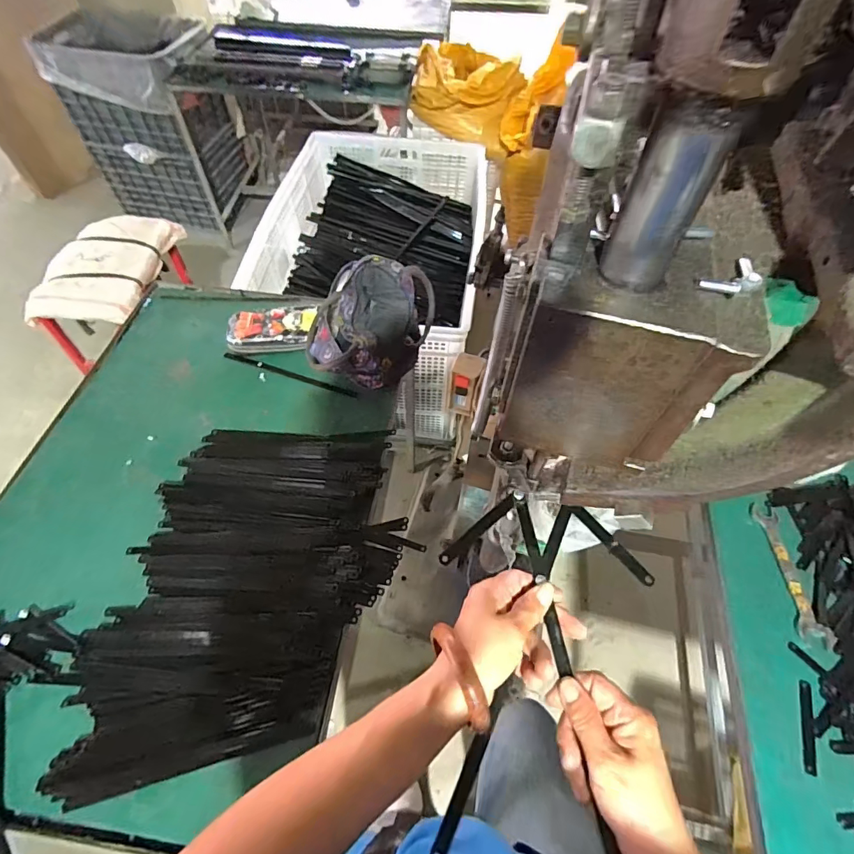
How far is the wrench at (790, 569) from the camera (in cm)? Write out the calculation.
Edge pixels: (755, 503), (823, 648)
Real span parallel to the image plane ≈ 23.2 cm
Span in the image = √((823 − 755)² + (648 − 503)²) = 160 px
Focal length ≈ 450 px
Depth = focal length × real span / span in the image = 450 × 23.2 / 160 = 65.2 cm
